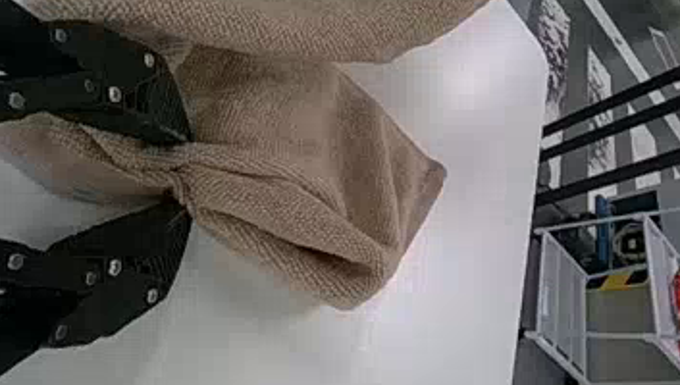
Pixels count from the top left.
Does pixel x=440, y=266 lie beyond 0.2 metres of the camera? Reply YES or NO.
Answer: YES.
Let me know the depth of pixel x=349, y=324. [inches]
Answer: The camera is 10 inches from pixel x=349, y=324.
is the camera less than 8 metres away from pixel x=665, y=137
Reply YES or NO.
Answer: YES.
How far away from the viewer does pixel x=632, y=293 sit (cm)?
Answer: Close to 191 centimetres.
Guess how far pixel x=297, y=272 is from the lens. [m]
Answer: Its depth is about 0.22 metres.
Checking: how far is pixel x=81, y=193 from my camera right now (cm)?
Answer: Its depth is about 19 centimetres.
